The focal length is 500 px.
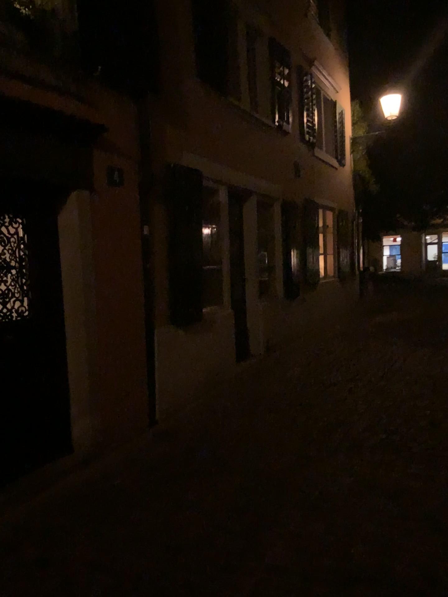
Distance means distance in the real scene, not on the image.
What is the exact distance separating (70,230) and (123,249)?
57 cm

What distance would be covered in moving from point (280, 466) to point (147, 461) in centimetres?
98

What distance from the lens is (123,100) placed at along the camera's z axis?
163 inches

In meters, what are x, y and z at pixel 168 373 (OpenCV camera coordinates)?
(-0.52, 0.77, 4.71)

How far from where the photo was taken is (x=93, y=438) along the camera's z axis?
12.5 feet

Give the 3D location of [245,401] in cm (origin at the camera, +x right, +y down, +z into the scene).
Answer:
(22, 108, 493)

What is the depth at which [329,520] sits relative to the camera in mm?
2801

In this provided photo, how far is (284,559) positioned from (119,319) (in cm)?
226

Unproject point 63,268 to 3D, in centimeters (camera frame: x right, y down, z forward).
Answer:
(-118, -18, 368)

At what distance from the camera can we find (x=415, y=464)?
340cm

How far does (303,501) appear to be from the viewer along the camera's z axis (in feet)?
9.93

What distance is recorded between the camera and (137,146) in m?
4.29

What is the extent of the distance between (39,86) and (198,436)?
286 centimetres

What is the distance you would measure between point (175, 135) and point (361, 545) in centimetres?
381

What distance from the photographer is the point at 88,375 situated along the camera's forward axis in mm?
3750

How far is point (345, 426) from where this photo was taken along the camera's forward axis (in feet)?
13.7

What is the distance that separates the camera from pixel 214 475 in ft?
11.2
